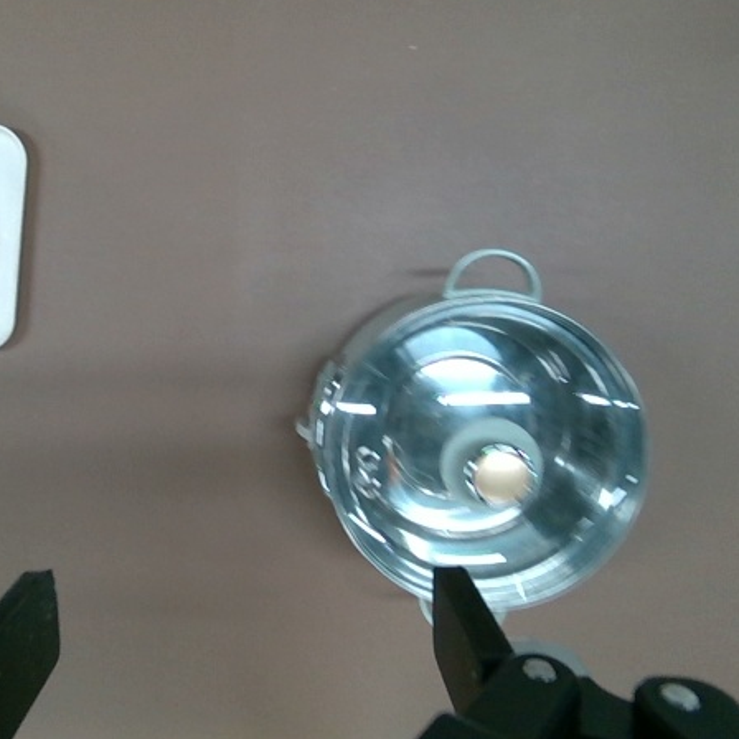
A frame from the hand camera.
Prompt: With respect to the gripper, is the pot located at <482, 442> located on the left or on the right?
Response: Right.

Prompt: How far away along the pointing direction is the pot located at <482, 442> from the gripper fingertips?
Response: 27.6 cm.

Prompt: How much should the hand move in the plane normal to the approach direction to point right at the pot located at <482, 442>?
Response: Right: 14.9 cm; down: 3.9 cm.

